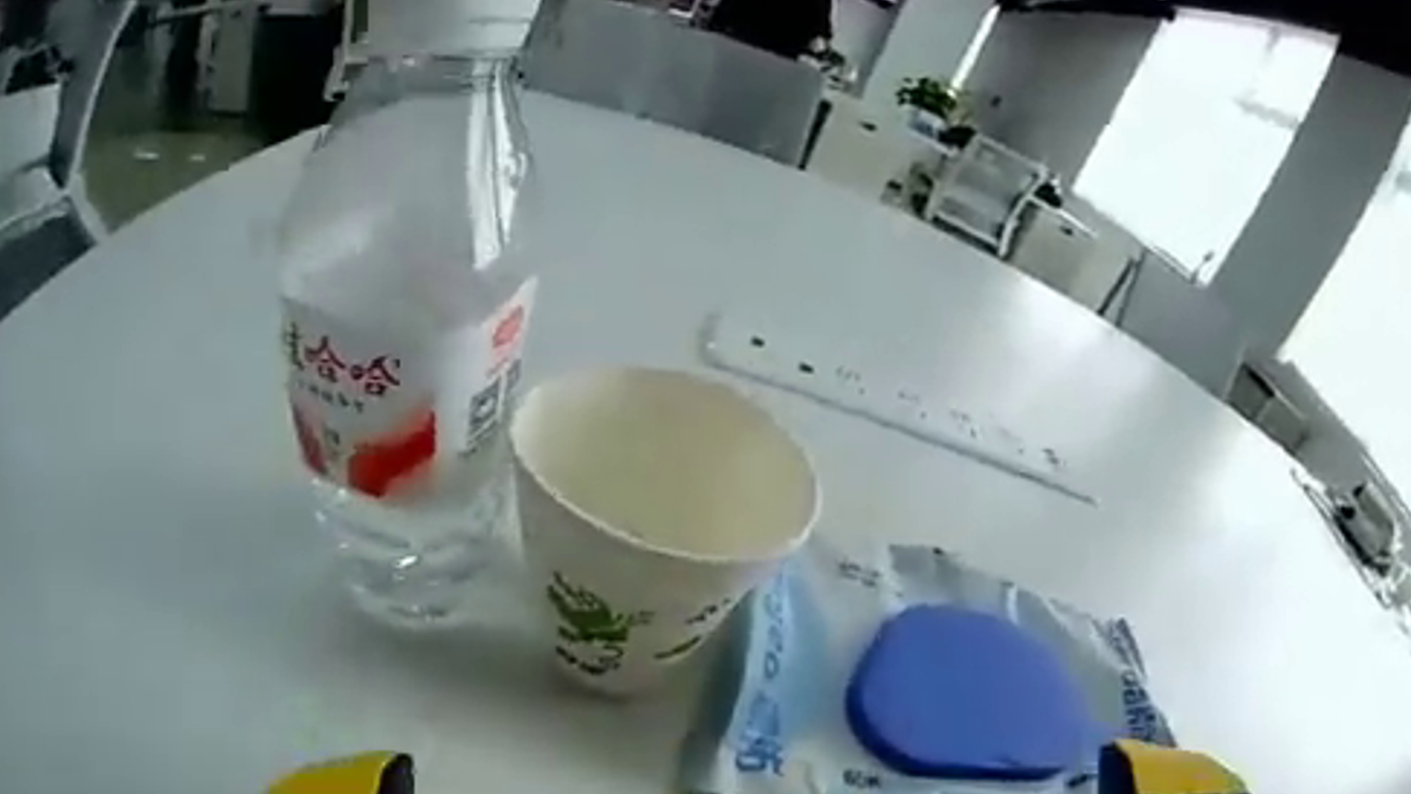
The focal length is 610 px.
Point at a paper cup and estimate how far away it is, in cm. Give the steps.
Pixel: (664, 494)
Opposite edges: (540, 594), (738, 395)
Span in the image = √((738 - 540)² + (594 - 395)²) = 281 px
True span ≈ 7.4 cm
Distance from the camera = focal length × true span / span in the image = 610 × 7.4 / 281 = 16.1 cm
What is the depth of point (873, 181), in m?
2.71
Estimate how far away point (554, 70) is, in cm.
73.9
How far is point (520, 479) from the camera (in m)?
0.13
